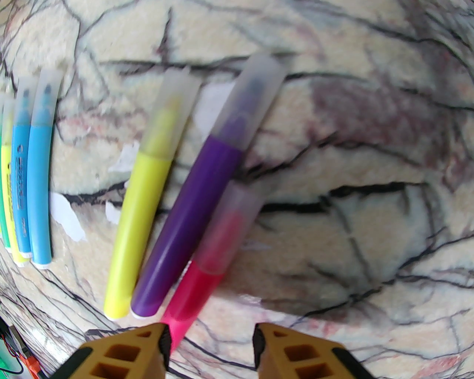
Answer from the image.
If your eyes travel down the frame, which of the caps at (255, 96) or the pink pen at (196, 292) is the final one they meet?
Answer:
The pink pen
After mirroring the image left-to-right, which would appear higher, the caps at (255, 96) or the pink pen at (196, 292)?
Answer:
The caps
